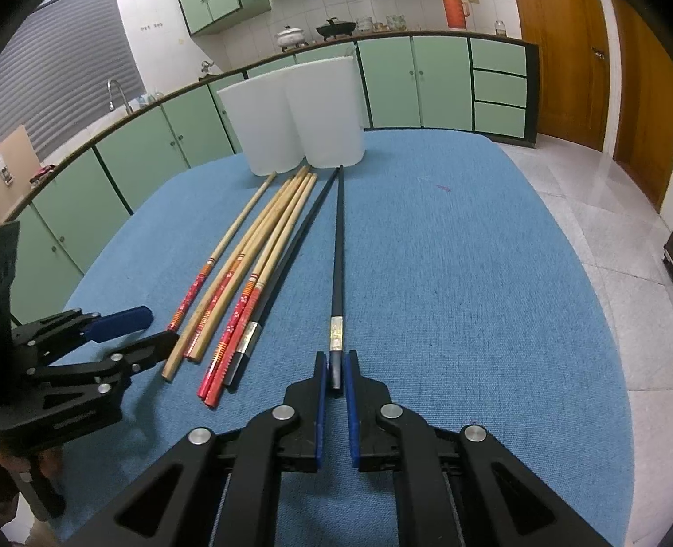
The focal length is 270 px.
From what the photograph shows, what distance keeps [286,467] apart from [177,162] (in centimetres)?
178.7

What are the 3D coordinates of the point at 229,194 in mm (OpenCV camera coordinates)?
(-127, -95, 301)

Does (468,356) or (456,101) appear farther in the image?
(456,101)

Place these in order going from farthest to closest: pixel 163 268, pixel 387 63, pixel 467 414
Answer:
pixel 387 63
pixel 163 268
pixel 467 414

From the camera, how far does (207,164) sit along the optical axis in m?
0.443

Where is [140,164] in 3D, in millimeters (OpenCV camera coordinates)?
(-1086, -629, 1144)

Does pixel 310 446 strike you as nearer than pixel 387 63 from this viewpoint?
Yes

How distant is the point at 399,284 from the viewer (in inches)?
6.06

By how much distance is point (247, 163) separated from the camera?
1.223 feet

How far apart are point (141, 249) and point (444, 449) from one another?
347 millimetres

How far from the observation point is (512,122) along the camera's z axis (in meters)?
1.348

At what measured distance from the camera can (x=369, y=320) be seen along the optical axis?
0.461 feet

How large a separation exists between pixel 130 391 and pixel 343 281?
165 millimetres

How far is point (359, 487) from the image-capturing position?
0.273 ft

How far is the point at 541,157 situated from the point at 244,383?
6.598 ft

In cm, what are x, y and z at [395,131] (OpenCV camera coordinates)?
(8.5, -20.8, 35.3)

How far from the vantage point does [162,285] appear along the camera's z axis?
20.5 centimetres

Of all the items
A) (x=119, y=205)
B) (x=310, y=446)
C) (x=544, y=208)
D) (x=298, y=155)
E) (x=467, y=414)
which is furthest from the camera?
(x=119, y=205)

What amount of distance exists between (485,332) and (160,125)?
179.1 centimetres

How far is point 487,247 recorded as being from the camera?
6.30 inches

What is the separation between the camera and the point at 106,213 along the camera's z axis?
1018 millimetres

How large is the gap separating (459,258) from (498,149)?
226 millimetres
